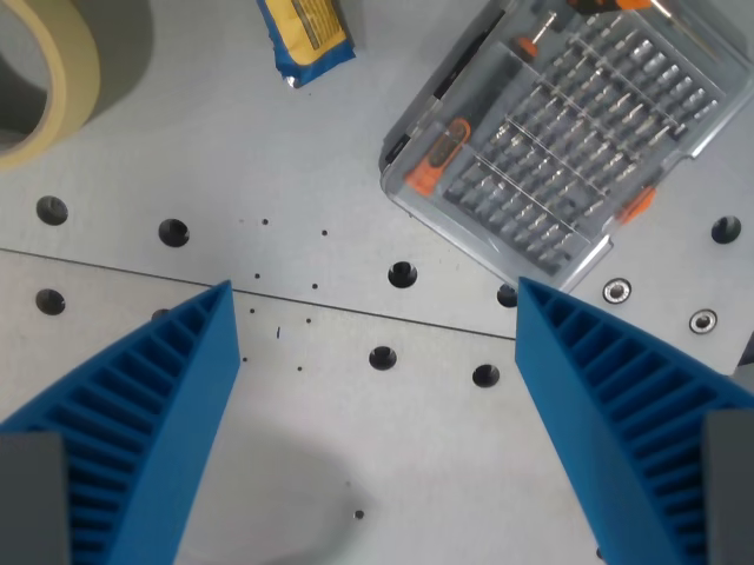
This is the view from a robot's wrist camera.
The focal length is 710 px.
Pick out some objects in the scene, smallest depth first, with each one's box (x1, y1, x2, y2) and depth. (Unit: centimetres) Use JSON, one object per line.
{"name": "beige masking tape roll", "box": [0, 0, 100, 171], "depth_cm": 35.0}
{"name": "blue yellow snack packet", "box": [257, 0, 355, 87], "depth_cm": 35.7}
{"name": "clear screwdriver bit case", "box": [382, 0, 753, 290], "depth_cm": 38.6}

